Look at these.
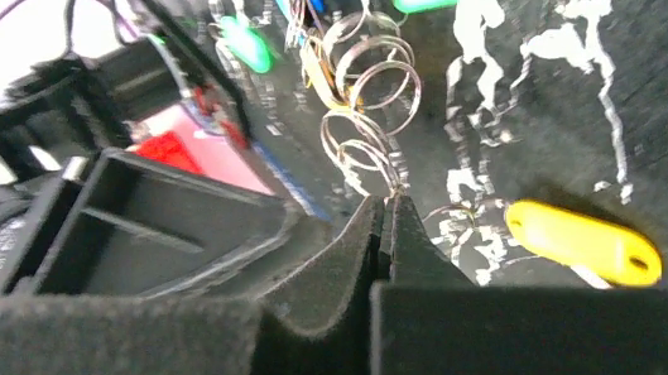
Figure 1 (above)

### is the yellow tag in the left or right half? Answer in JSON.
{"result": "right"}

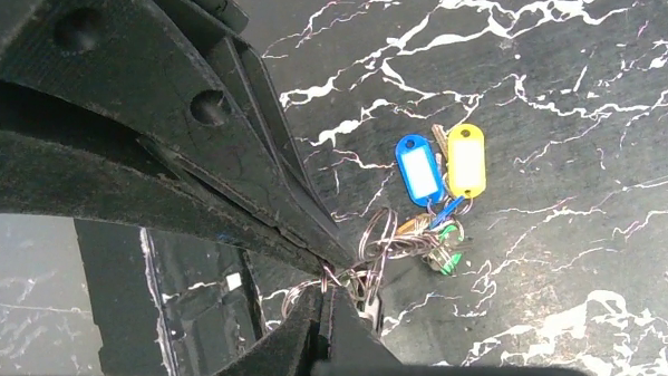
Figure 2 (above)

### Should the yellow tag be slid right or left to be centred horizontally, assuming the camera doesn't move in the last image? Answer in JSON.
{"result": "left"}

